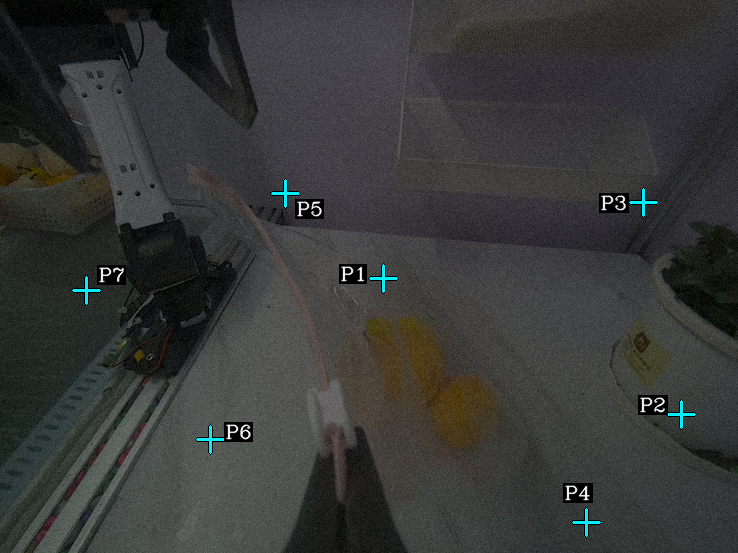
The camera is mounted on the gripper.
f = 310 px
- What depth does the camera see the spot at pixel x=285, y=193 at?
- 67.4 centimeters
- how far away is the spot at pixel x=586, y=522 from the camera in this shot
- 31.2 centimeters
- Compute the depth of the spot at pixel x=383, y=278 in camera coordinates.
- 54.1 centimeters
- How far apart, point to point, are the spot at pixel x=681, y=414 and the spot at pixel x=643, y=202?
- 42.0 centimeters
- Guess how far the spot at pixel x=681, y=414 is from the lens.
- 34.8 centimeters
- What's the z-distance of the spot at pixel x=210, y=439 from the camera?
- 32.8 centimeters
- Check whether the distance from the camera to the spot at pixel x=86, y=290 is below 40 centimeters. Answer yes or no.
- no
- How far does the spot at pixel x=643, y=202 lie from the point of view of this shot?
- 62.2 centimeters
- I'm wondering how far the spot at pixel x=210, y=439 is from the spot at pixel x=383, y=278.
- 33.5 centimeters
